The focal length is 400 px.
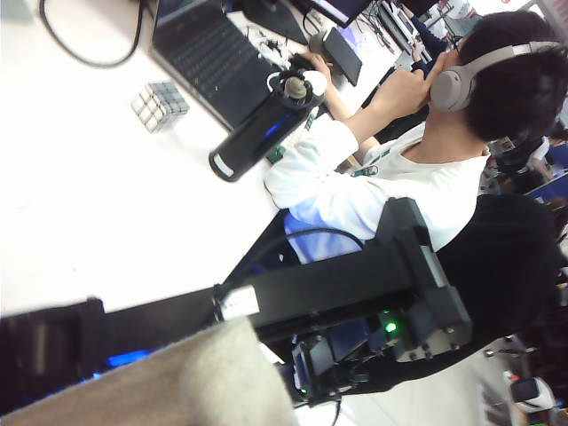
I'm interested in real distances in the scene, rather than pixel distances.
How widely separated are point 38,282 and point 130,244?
127 millimetres

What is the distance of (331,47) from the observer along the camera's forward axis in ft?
4.735

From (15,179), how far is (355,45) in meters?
1.625

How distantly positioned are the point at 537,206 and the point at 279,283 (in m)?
0.908

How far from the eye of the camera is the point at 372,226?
2.513 feet

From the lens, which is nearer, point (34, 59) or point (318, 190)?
point (34, 59)

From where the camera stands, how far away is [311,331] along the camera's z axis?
28.9cm

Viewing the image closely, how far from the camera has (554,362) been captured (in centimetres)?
317.2

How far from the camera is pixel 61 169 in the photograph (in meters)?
0.537

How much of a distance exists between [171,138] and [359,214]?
0.374m

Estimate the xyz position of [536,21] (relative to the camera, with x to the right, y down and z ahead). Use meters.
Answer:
(0.397, -0.312, 0.653)

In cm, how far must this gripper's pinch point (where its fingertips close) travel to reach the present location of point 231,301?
18.2

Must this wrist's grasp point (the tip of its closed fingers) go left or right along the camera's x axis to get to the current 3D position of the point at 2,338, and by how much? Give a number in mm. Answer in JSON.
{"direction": "left", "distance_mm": 178}

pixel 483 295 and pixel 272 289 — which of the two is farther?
pixel 483 295

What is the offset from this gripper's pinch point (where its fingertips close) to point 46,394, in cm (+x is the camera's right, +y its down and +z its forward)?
(-13.3, 6.7, 13.9)

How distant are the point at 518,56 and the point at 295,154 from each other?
41.3cm

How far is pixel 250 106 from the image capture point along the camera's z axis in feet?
3.128

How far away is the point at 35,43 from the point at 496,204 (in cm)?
101.5

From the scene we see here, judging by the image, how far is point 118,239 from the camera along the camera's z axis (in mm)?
548

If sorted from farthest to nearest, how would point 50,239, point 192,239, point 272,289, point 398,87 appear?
point 398,87 > point 192,239 > point 50,239 > point 272,289

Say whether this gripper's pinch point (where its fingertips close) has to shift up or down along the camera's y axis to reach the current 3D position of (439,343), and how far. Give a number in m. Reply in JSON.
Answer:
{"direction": "down", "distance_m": 0.048}

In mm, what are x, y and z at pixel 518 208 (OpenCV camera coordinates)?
(545, -15, 973)

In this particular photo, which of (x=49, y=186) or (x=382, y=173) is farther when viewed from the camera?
(x=382, y=173)

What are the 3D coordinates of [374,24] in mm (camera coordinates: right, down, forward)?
(475, -1094, 2333)

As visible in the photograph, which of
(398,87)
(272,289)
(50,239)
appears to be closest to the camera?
(272,289)

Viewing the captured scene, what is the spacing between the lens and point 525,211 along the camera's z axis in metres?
0.957

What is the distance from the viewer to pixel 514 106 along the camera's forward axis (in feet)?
2.171
